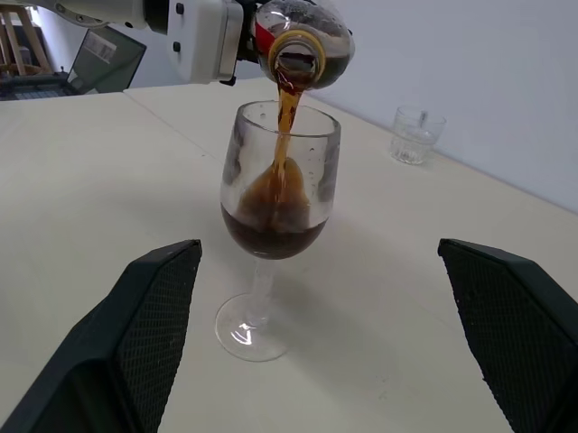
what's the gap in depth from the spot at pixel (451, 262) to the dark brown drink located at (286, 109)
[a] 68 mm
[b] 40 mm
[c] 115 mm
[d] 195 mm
[c] 115 mm
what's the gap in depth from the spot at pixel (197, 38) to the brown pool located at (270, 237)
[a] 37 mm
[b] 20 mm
[a] 37 mm
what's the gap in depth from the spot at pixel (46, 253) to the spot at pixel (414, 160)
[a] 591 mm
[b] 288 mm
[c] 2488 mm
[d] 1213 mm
[b] 288 mm
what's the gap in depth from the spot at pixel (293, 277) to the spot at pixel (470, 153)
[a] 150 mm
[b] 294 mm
[b] 294 mm
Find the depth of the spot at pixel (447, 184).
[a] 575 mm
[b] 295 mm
[a] 575 mm
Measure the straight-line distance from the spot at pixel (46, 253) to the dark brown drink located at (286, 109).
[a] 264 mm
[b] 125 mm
[a] 264 mm
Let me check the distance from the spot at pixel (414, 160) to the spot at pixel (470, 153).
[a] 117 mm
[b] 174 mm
[a] 117 mm
